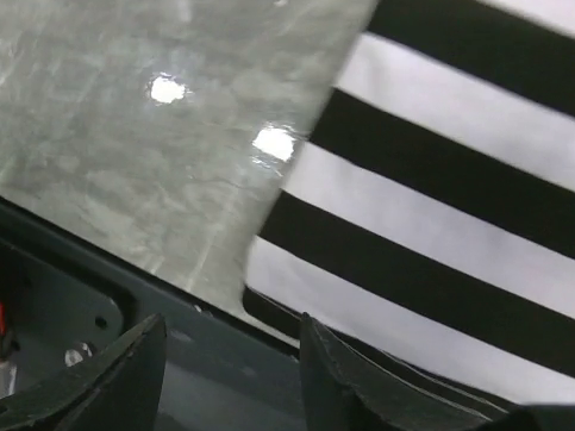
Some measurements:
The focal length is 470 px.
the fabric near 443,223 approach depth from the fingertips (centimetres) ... 3.7
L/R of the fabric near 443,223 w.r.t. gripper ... right
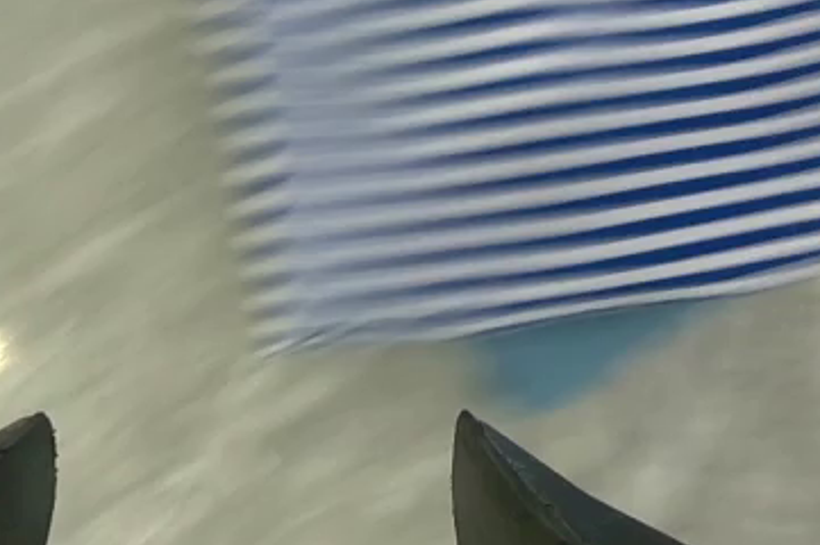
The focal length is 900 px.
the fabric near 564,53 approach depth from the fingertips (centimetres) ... 16.5
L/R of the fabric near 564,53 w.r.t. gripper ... right
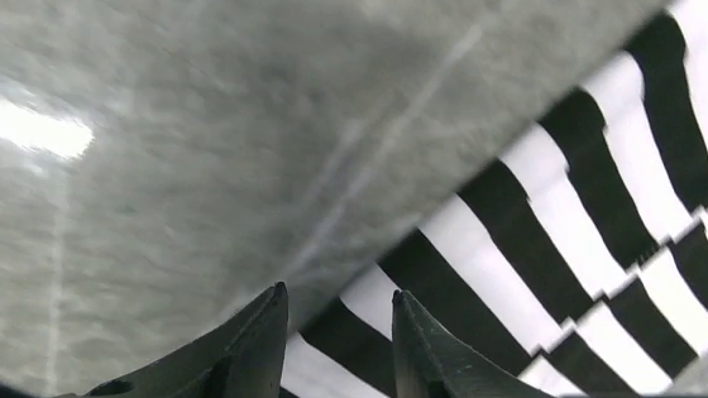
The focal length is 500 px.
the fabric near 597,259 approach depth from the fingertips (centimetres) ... 5.3
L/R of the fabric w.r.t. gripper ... right
